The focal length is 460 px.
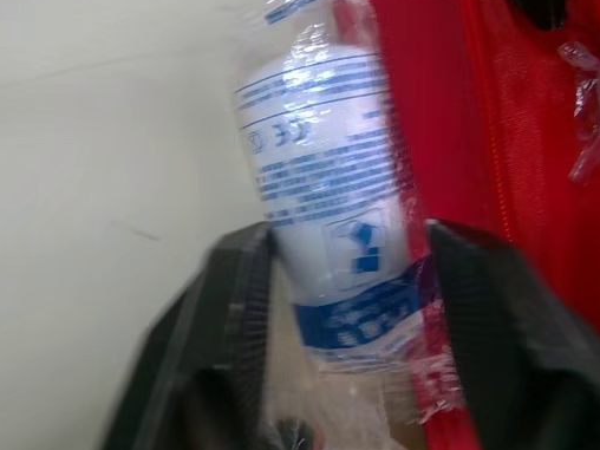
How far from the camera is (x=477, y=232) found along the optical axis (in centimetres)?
9.3

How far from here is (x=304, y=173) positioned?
96mm

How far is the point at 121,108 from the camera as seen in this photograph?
10.4 cm

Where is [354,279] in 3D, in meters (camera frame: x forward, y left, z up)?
(0.097, -0.011, -0.011)

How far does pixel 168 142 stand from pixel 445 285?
67 mm

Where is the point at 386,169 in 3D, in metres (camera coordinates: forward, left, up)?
(0.099, -0.018, 0.012)

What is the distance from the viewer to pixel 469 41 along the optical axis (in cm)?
11.1

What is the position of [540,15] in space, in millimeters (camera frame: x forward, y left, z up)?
(117, -62, 54)

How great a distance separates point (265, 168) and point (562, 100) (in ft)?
0.26

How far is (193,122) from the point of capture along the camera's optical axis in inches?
4.01

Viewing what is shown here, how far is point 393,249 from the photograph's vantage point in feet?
0.33

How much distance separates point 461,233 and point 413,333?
2.5cm

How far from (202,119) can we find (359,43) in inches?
1.64

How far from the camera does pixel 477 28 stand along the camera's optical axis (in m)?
0.11

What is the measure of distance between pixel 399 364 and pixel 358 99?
0.06 m

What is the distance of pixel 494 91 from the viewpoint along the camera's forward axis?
0.361 feet

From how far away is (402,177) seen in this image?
0.10 meters
